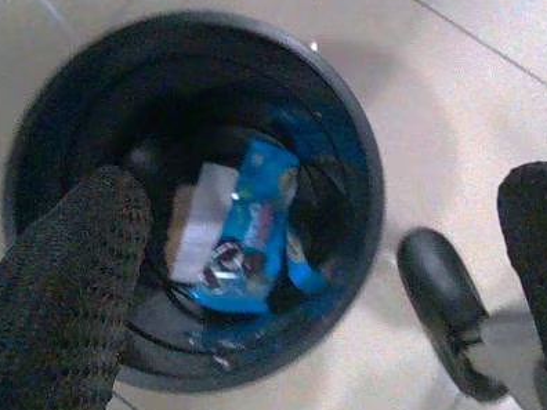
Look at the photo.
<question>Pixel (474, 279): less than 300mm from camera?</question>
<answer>No</answer>
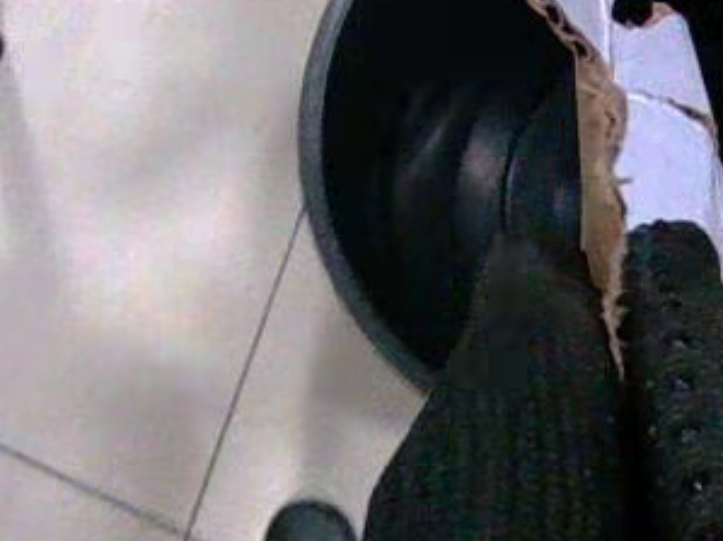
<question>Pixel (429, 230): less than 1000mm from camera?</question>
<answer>Yes</answer>
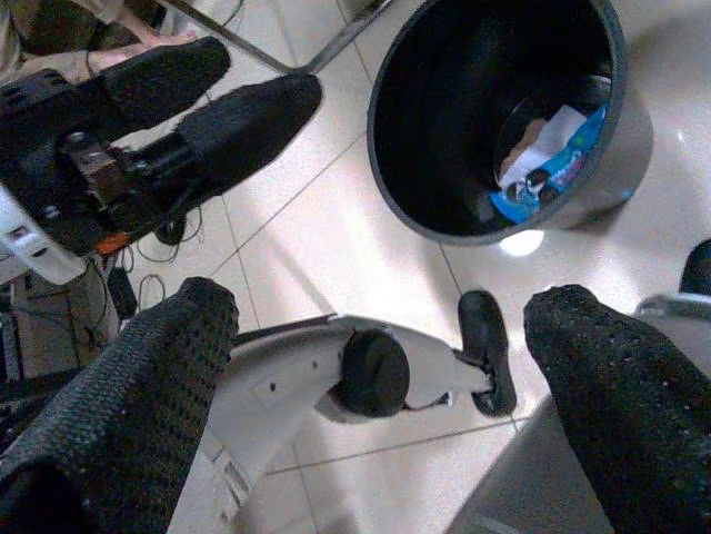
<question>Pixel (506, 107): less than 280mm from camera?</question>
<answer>No</answer>
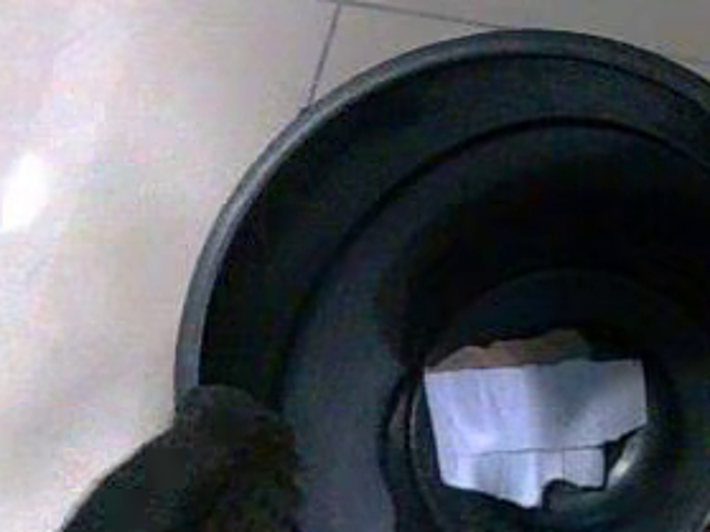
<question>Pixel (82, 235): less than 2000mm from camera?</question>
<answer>Yes</answer>
